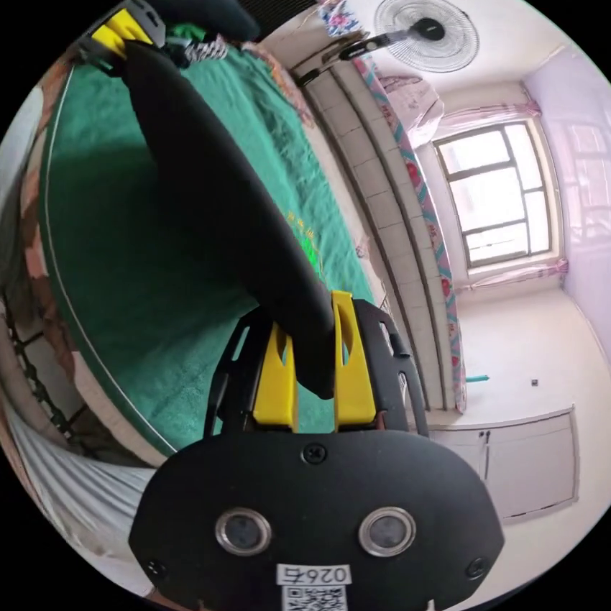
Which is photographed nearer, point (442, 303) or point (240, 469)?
point (240, 469)

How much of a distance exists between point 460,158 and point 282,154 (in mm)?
3226

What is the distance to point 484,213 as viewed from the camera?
7.438 feet

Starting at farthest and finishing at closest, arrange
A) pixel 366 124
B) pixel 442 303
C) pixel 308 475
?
pixel 442 303 > pixel 366 124 > pixel 308 475

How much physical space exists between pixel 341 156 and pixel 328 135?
0.213m

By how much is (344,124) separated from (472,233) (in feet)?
9.488

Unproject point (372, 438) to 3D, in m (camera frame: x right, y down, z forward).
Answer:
(0.018, 0.038, 0.048)

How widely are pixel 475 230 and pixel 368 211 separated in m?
2.577

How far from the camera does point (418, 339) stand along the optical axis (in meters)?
1.830

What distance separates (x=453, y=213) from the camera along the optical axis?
245.0 cm

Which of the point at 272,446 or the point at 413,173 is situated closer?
the point at 272,446

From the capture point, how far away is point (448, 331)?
5.234ft

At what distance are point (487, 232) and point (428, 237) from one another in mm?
2489

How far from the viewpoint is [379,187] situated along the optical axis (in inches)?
52.40

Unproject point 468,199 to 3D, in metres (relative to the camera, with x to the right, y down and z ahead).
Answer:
(2.571, -1.703, 2.302)

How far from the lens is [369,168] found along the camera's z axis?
1.287 meters

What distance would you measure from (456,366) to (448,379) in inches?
10.08

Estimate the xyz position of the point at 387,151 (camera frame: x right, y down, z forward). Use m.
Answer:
(0.571, -1.113, 1.130)

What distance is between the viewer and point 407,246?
144.1 centimetres

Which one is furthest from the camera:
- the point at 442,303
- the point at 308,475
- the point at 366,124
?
the point at 442,303

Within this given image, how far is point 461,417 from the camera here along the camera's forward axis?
1.860m

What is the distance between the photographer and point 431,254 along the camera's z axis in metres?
1.350

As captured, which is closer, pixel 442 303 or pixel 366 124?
pixel 366 124
